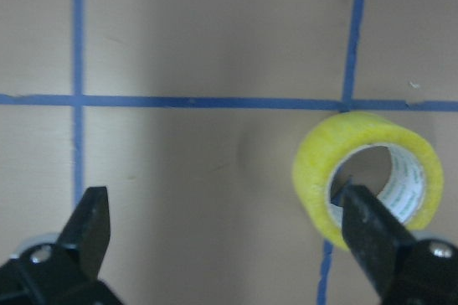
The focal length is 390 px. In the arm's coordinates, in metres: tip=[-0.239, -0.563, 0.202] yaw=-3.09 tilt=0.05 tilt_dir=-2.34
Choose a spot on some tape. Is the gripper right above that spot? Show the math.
Tape: at (410, 193)
Where the gripper would land: (207, 108)
Offset right in the picture: about 0.171 m
Offset up in the picture: about -0.072 m
Picture right, in the arm's axes = (cos(yaw), sin(yaw)) = (cos(-3.09), sin(-3.09)) = (-0.999, -0.052)
Picture up, in the arm's axes = (-sin(yaw), cos(yaw)) = (0.052, -0.999)
Move = offset right * picture right + offset up * picture up = 0.171 * (-0.999, -0.052) + (-0.072) * (0.052, -0.999) = (-0.175, 0.063) m
Goal = tip + move = (-0.239, -0.563) + (-0.175, 0.063) = (-0.414, -0.500) m
Distance to move = sqrt((-0.175)^2 + 0.063^2) = 0.186 m
Lined up (within 0.02 m)? 0.186 >= 0.02, so no
